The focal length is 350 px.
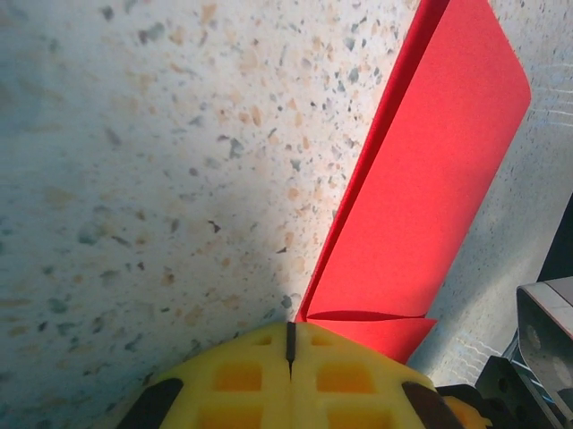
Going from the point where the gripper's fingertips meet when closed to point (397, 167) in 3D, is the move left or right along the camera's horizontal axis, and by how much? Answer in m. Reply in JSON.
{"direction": "right", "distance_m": 0.033}

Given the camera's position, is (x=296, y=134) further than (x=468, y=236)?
No

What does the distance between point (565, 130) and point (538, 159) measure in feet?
0.230

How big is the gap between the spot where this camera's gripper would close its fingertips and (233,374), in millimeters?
26

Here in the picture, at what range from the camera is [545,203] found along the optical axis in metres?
0.349

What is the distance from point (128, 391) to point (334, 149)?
0.220 feet

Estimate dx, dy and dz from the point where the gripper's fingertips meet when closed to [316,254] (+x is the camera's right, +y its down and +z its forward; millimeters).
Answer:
(7, -23, 0)

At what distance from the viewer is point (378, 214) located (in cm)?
10.8

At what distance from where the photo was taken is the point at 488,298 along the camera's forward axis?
0.296 meters

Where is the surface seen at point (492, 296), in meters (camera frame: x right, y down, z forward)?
(0.182, 0.073, 0.305)

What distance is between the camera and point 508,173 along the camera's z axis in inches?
8.26

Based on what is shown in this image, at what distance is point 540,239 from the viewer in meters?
0.413

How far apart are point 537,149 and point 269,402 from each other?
0.271m

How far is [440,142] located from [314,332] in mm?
81

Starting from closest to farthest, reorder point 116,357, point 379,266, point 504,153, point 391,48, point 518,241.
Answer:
1. point 116,357
2. point 391,48
3. point 379,266
4. point 504,153
5. point 518,241

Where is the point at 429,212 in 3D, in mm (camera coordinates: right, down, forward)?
(55, -1, 133)

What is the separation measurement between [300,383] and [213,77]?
5.5 cm

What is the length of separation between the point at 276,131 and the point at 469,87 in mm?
92

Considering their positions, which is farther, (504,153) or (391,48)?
(504,153)

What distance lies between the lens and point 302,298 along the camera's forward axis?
0.313 feet

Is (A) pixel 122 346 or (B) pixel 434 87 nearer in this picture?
(A) pixel 122 346

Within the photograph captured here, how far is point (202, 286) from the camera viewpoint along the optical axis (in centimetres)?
6.9

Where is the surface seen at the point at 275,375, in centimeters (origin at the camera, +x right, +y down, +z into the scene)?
(-0.2, 3.0, 6.5)

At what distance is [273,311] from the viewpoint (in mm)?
88

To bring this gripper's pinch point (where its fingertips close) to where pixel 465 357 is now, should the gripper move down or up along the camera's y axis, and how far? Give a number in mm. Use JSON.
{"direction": "down", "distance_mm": 92}

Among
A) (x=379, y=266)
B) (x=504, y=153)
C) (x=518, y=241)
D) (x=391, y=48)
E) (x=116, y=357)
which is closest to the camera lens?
(x=116, y=357)

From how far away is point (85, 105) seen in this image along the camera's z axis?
0.045 m
